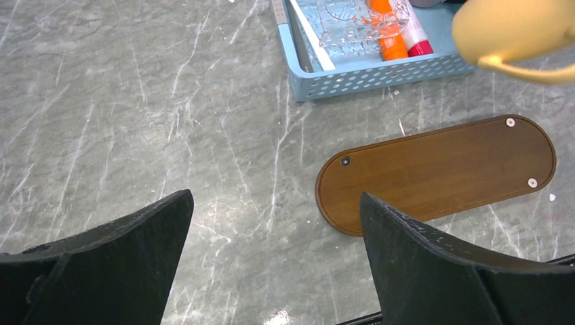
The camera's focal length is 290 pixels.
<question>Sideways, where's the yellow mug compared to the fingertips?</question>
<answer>right: 0.177 m</answer>
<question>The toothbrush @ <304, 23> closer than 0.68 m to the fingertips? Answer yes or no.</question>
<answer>yes</answer>
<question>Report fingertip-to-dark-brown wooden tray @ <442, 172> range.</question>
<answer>0.273 m</answer>
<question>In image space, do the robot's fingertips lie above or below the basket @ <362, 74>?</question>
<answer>below</answer>
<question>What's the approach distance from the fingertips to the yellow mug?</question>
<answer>0.143 m</answer>
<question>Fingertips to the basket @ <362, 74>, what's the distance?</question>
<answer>0.224 m</answer>
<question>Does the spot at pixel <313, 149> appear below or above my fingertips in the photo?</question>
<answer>above</answer>
